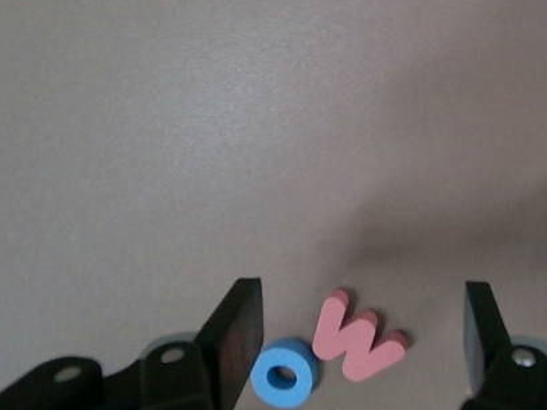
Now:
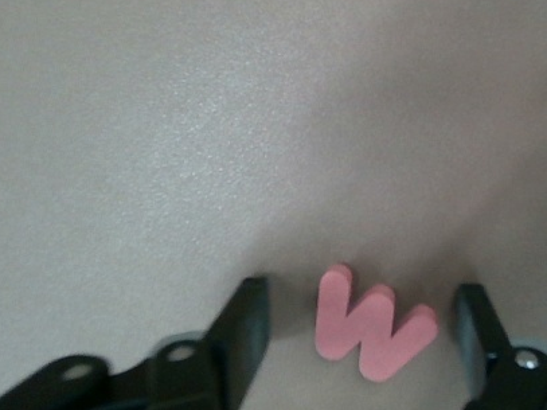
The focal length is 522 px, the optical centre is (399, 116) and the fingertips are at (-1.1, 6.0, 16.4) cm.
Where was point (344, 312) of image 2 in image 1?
[338, 327]
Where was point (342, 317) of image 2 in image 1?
[335, 331]
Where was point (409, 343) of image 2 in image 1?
[382, 358]
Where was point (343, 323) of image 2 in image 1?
[335, 335]
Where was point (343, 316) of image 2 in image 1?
[336, 330]
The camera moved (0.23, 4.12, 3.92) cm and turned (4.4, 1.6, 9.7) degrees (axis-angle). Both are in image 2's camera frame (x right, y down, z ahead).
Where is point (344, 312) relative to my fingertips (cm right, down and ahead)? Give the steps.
Match in image 1: (338, 327)
Lens distortion: small
Without the rotation = (338, 327) rotated by (-4.4, -1.6, -9.7) degrees = (362, 385)
Shift in y = 385 - 312 = 73 px
Pixels from centre = 385 - 116 = 269 px
Depth = (focal length * move down - pixels from centre * move ahead) / shift = (522 * 4.12 - 269 * 3.92) / 73 = (2150.64 - 1054.48) / 73 = 1096.16 / 73 = 15.0 cm
Right of the camera = (x - centre x) * depth / focal length = (344 - 399) * 15.0 / 522 = -1.6 cm
Down from the camera = (y - centre y) * depth / focal length = (312 - 116) * 15.0 / 522 = 5.6 cm
From the fingertips = (right, down, depth) - fingertips = (-1.6, 5.6, 15.0) - (-1.1, 6.0, 16.4) = (-0.5, -0.4, -1.4) cm
Between the fingers? yes
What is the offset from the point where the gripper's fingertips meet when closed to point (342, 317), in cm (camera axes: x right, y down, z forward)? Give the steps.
Match in image 1: (335, 331)
Lens distortion: small
Without the rotation = (335, 331) rotated by (-4.4, -1.6, -9.7) degrees = (360, 389)
Shift in y = 389 - 317 = 72 px
Pixels from centre = 389 - 116 = 273 px
Depth = (focal length * move down - pixels from centre * move ahead) / shift = (522 * 4.12 - 273 * 3.92) / 72 = (2150.64 - 1070.16) / 72 = 1080.48 / 72 = 15.0 cm
Right of the camera = (x - centre x) * depth / focal length = (342 - 399) * 15.0 / 522 = -1.6 cm
Down from the camera = (y - centre y) * depth / focal length = (317 - 116) * 15.0 / 522 = 5.8 cm
From the fingertips = (right, down, depth) - fingertips = (-1.6, 5.8, 15.0) - (-1.1, 6.0, 16.4) = (-0.5, -0.2, -1.4) cm
Between the fingers? yes
